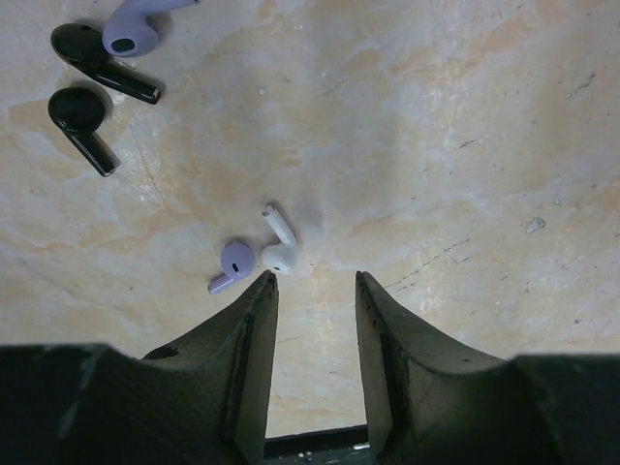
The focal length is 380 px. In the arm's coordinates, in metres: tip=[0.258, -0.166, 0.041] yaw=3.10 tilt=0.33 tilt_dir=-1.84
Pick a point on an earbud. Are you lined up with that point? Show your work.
Earbud: at (76, 43)
Spot straight below the gripper: (313, 240)
Offset right in the picture: about -0.070 m
Offset up in the picture: about 0.086 m
Picture right, in the arm's axes = (cos(yaw), sin(yaw)) = (cos(3.10), sin(3.10)) = (-0.999, 0.042)
Picture up, in the arm's axes = (-sin(yaw), cos(yaw)) = (-0.042, -0.999)
Move = offset right * picture right + offset up * picture up = -0.070 * (-0.999, 0.042) + 0.086 * (-0.042, -0.999) = (0.066, -0.089) m
Target = tip + move = (0.258, -0.166) + (0.066, -0.089) = (0.324, -0.255) m
Distance to move = sqrt(0.066^2 + (-0.089)^2) = 0.111 m
Lined up (within 0.02 m)? 0.111 >= 0.02, so no
